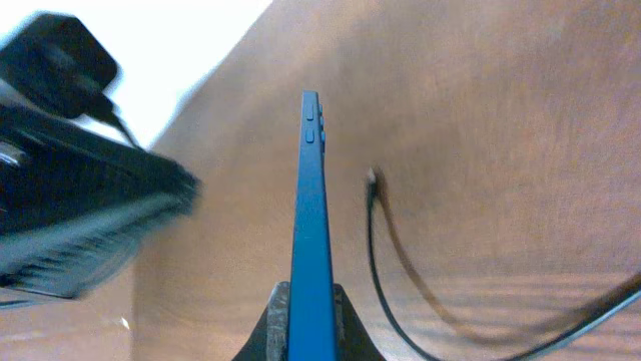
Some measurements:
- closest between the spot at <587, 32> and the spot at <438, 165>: The spot at <587, 32>.
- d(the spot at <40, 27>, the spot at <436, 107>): 24 centimetres.
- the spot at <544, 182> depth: 18 centimetres.
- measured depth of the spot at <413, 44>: 26 centimetres.
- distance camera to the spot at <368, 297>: 26 centimetres.
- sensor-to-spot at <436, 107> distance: 24 centimetres.
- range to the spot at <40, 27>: 16 centimetres.
